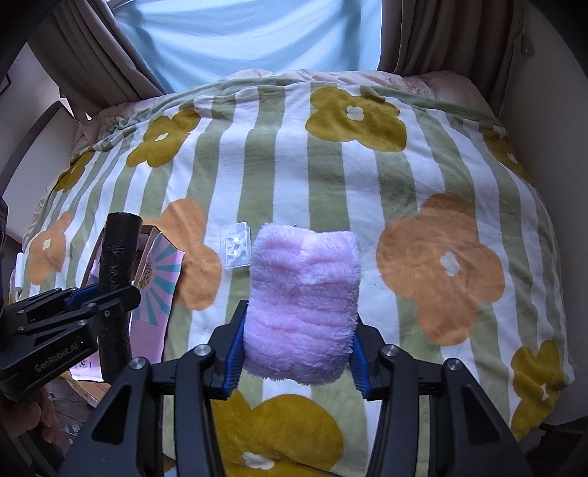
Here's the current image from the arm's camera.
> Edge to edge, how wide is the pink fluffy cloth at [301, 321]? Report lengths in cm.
Just about 4.9cm.
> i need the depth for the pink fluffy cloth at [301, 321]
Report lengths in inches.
The pink fluffy cloth at [301, 321] sits about 3.7in away.
